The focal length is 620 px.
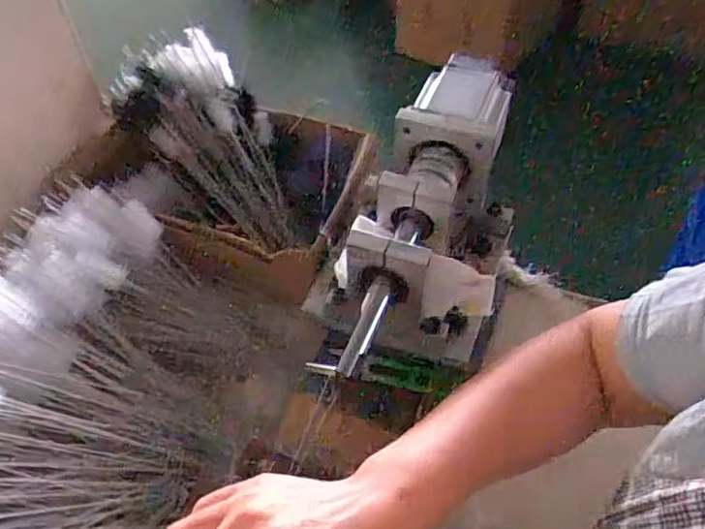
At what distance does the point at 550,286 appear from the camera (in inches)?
24.41

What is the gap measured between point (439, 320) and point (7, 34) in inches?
18.31

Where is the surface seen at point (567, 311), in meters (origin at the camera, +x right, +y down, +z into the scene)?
(0.213, 0.047, 0.617)

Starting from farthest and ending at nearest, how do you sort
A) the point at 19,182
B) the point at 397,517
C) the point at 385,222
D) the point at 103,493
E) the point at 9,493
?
the point at 19,182
the point at 385,222
the point at 103,493
the point at 9,493
the point at 397,517

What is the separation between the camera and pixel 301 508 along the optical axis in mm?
301

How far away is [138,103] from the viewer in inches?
26.13

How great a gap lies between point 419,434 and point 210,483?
0.731 ft

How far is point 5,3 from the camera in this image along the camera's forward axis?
1.826 ft

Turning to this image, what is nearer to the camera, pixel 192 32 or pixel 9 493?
pixel 9 493

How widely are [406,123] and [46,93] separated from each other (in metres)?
0.355

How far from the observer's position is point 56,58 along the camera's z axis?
1.988ft

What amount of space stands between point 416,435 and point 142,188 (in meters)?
0.438

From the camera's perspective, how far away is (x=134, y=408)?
48.4 cm

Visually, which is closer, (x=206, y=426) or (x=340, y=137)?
(x=206, y=426)

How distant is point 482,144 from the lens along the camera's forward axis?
52.1cm

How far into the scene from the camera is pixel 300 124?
66.3 cm

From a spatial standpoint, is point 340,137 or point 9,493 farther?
point 340,137

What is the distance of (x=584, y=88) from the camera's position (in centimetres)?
49.7

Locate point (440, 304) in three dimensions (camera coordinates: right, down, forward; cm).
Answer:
(7.1, 3.3, 50.6)

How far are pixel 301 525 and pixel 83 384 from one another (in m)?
0.248

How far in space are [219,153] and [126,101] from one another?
0.113m

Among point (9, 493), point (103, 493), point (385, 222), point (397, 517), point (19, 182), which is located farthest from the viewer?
point (19, 182)

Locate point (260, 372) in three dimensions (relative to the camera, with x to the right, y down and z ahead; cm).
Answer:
(-8.5, 10.0, 57.5)
